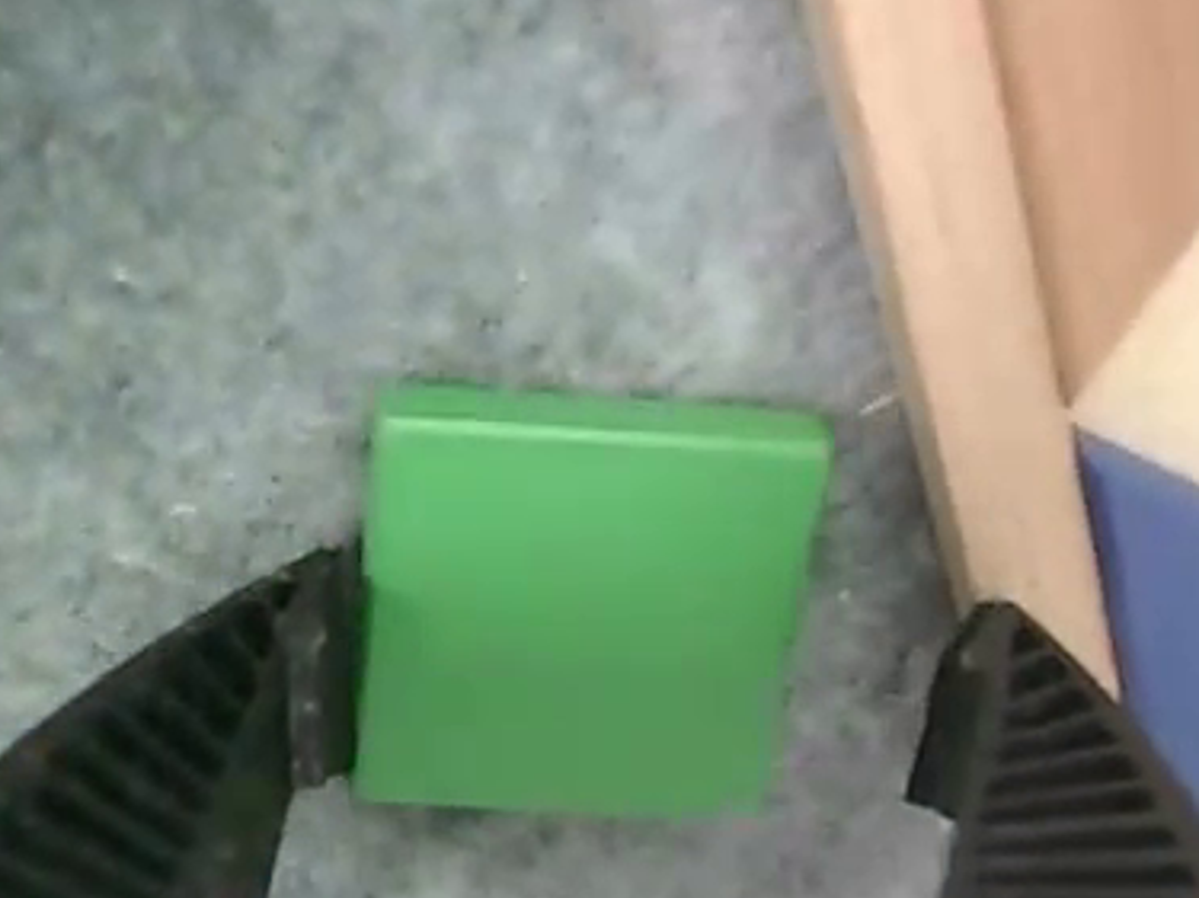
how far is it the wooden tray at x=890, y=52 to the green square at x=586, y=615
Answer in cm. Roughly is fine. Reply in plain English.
Straight-line distance, the wooden tray at x=890, y=52 to the green square at x=586, y=615: 5 centimetres.
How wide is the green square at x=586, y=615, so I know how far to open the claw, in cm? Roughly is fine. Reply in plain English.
The true width of the green square at x=586, y=615 is 4 centimetres.
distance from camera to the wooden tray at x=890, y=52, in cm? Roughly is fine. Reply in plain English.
In this image, the depth of the wooden tray at x=890, y=52 is roughly 11 centimetres.
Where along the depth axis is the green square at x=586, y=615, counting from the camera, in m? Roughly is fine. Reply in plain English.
The depth of the green square at x=586, y=615 is 0.12 metres.
